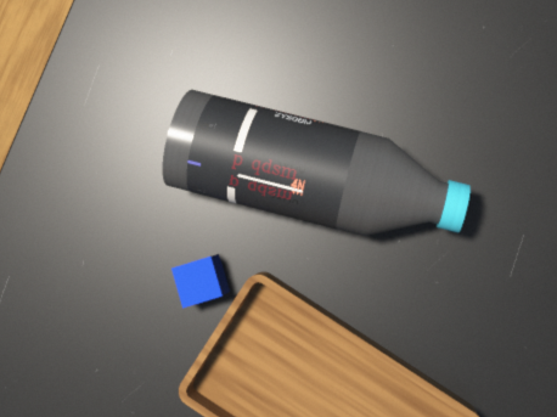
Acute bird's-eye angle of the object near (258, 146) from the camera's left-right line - 14 degrees
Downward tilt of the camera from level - 83 degrees
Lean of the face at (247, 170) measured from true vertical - 71 degrees
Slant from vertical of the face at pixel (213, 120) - 64 degrees
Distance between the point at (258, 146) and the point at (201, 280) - 3.8 inches
